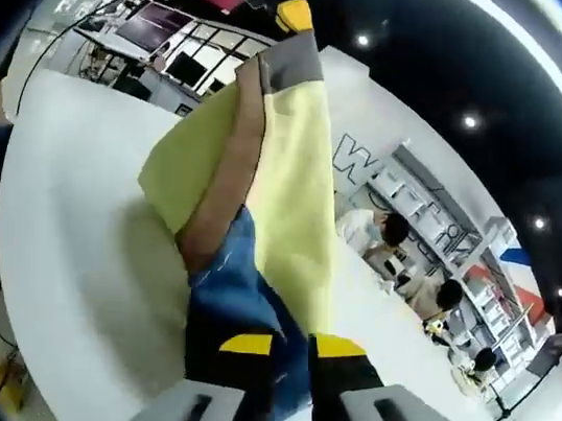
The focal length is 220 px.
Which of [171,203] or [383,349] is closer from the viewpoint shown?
[171,203]

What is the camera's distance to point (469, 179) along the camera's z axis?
2.227m

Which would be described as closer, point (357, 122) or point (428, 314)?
point (428, 314)

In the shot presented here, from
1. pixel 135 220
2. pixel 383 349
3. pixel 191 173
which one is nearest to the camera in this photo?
pixel 191 173

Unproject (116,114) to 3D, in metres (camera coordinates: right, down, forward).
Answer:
(-0.393, -0.242, 0.382)

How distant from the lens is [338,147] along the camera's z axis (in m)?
2.761

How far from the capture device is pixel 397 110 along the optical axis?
250.0 cm

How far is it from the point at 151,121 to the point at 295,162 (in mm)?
576

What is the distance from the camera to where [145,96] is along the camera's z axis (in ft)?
6.546

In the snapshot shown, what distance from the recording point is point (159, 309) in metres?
0.149

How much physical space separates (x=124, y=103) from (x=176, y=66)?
8.164 ft

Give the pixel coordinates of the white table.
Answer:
(76,241)

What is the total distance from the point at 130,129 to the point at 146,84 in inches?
101.05

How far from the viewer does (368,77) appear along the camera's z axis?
2.530 metres

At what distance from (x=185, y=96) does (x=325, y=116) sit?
93.16 inches

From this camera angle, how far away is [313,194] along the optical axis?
0.154m

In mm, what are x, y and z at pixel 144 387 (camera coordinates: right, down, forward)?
(-90, 109, 86)

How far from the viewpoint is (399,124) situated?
2.512 metres
